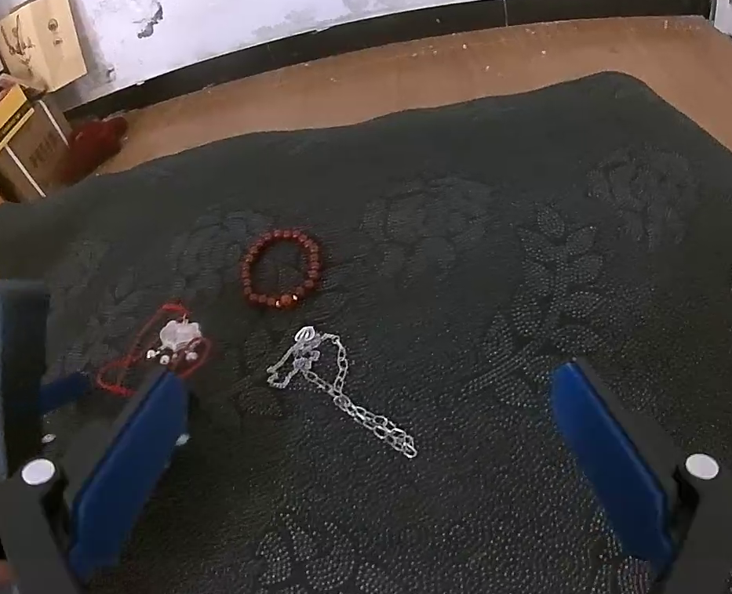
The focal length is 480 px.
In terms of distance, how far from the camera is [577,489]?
7.99 inches

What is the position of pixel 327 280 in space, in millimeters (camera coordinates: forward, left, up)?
(313, 25, 10)

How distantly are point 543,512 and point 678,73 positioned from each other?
1.38m

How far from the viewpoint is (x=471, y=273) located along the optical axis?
29.1cm

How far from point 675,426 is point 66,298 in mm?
456

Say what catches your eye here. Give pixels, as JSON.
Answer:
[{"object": "bracelet", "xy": [285, 270]}, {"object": "necklace", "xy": [167, 349]}, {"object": "chain", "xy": [333, 386]}]

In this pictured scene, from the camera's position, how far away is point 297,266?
12.84 inches

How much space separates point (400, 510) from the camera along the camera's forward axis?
21.9cm

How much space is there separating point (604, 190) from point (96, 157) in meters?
1.58

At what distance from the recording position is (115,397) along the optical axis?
29.4 cm

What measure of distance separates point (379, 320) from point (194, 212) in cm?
20.4

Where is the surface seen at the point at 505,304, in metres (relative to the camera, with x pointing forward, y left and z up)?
(0.273, -0.081, -0.005)

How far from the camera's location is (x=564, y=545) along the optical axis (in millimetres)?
189

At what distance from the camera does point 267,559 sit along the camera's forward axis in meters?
0.22

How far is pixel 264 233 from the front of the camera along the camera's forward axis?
353 mm

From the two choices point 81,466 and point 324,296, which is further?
point 324,296

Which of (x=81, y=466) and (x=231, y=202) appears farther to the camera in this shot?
(x=231, y=202)

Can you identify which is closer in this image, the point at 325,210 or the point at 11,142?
the point at 325,210
